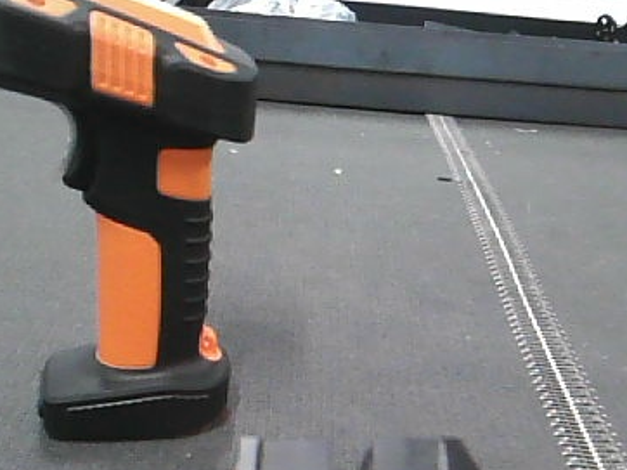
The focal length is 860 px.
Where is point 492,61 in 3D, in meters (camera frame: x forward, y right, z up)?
(0.877, 0.182, 0.177)

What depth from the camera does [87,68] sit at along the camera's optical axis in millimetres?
291

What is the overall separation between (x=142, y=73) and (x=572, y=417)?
25.1cm

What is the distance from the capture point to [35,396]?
0.383 m

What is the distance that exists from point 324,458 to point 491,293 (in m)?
0.428

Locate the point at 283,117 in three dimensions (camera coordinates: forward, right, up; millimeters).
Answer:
(843, -30, 115)

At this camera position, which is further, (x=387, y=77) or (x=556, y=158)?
(x=387, y=77)

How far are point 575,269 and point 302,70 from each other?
42.0 cm

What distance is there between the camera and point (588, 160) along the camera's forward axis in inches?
30.93

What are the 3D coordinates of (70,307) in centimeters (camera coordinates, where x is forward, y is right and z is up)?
(46.0, -12.9, -3.9)

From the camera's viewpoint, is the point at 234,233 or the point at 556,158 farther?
the point at 556,158

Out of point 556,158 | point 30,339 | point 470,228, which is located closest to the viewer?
point 30,339

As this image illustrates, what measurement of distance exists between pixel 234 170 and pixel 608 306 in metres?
0.310

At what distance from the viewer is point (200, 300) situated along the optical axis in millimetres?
363

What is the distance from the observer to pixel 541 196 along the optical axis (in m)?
0.685

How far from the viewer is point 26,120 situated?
29.86 inches

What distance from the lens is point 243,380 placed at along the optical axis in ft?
1.333

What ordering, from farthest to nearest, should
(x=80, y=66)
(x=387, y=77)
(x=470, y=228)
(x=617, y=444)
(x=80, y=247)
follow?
(x=387, y=77) > (x=470, y=228) > (x=80, y=247) > (x=617, y=444) > (x=80, y=66)

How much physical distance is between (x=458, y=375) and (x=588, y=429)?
2.68 inches

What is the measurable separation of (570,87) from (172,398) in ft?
2.153

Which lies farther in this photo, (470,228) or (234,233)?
(470,228)

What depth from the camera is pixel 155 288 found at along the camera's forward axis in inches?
13.78

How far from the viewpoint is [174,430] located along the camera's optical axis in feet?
1.181
